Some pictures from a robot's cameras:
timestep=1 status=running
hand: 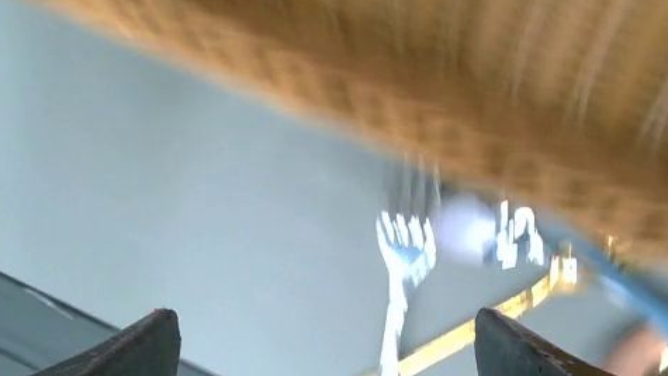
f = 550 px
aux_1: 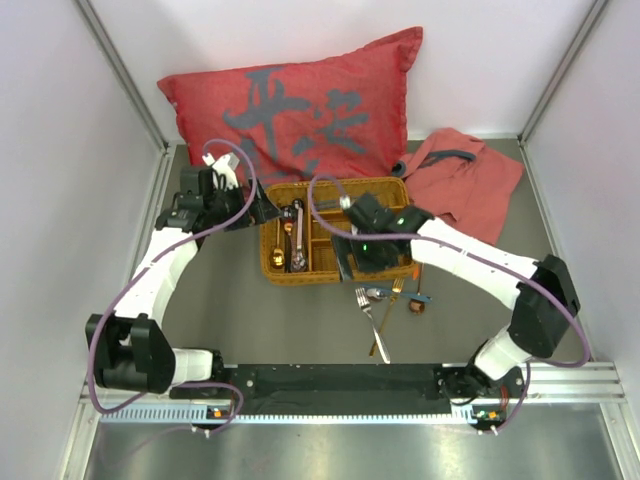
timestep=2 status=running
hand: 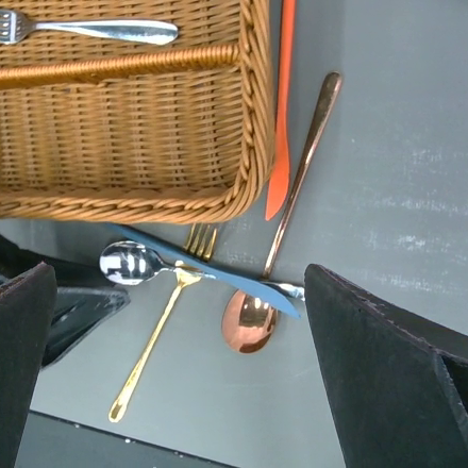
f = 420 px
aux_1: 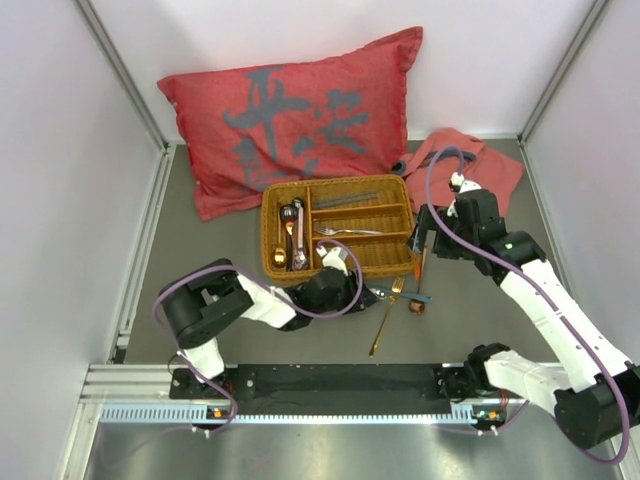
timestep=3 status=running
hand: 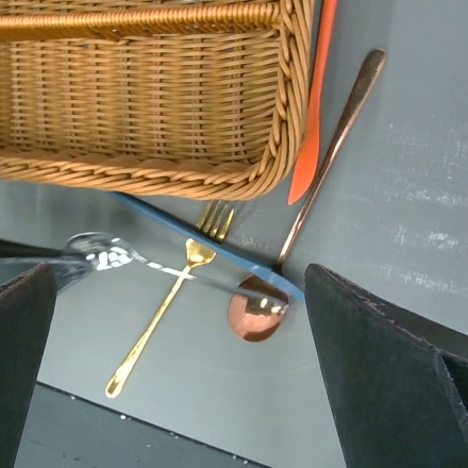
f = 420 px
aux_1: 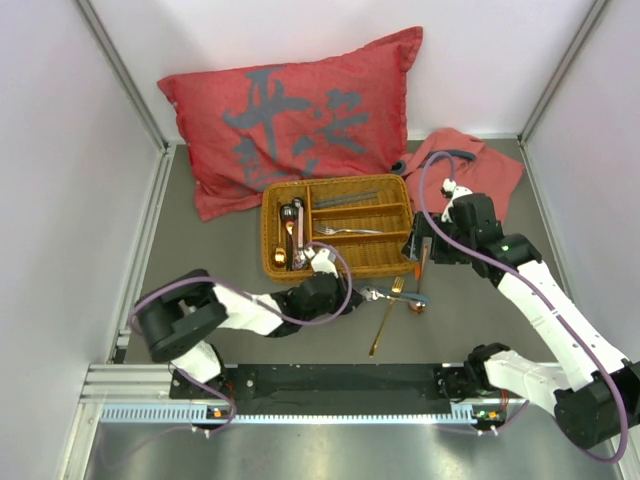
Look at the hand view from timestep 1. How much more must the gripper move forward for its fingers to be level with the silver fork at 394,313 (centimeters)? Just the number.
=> 7.3
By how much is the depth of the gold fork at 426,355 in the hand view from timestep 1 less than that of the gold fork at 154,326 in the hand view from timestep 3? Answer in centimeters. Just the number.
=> 5.5
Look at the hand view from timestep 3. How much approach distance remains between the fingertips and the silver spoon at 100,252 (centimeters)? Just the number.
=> 9.5
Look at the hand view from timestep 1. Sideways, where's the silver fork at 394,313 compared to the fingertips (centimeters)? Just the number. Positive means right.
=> 3.1
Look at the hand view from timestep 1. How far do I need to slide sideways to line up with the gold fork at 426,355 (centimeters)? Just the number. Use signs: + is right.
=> 4.9
